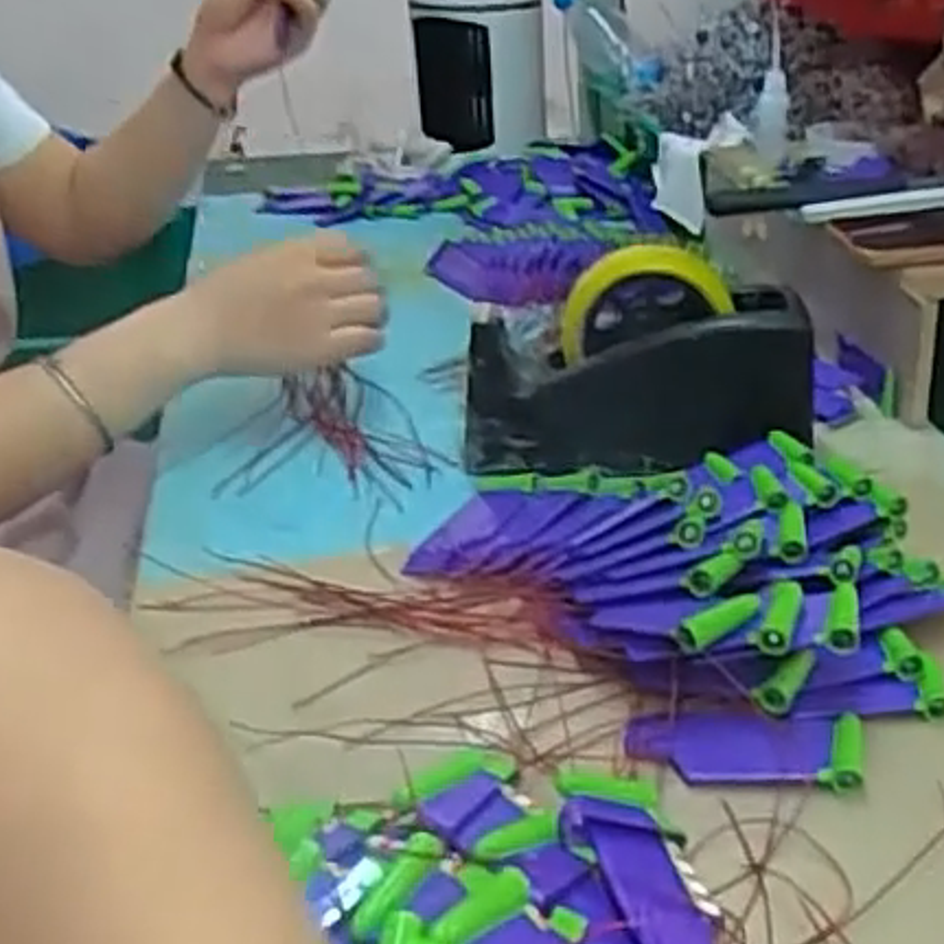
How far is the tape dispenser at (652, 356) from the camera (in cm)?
66.0
